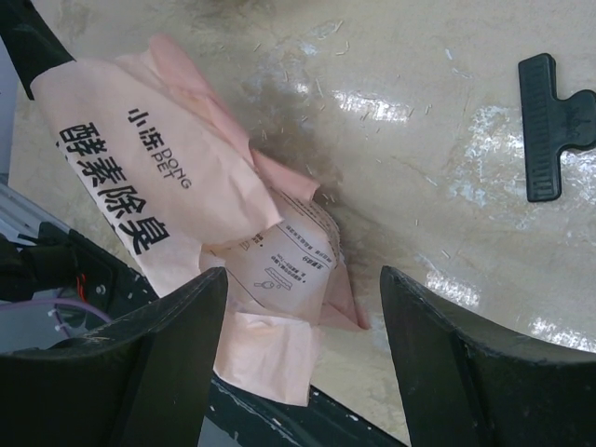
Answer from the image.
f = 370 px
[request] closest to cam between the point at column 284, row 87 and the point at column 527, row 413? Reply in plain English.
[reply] The point at column 527, row 413, by the look of it.
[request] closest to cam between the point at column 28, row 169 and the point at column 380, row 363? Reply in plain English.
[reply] The point at column 380, row 363, by the look of it.
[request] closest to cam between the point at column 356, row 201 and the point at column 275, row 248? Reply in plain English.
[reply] The point at column 275, row 248, by the look of it.
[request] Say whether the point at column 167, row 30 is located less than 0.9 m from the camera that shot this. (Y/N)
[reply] Y
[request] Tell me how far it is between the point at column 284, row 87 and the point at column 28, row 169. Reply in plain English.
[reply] 0.518 m
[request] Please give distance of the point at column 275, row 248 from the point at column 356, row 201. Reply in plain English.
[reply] ~0.104 m
